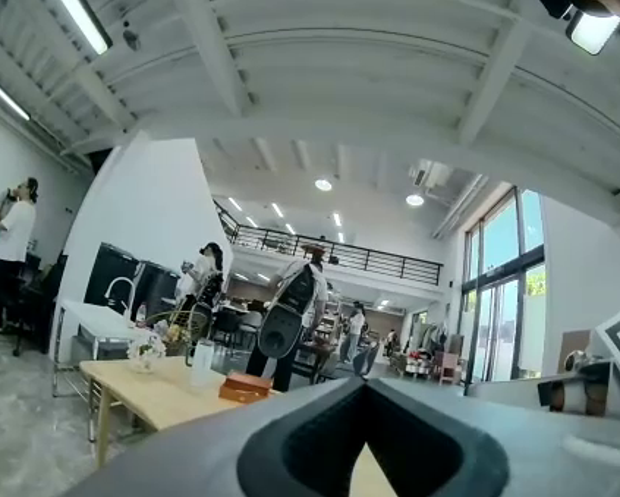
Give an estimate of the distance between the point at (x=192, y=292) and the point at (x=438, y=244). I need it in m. Around 6.499 meters.
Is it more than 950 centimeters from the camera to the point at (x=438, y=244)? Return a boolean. False
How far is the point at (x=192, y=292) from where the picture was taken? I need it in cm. Around 245.4 centimeters.
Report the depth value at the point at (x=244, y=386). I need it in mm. Around 1053 millimeters.
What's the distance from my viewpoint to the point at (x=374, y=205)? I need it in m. Around 6.960 meters.
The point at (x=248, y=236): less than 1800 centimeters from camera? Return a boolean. True
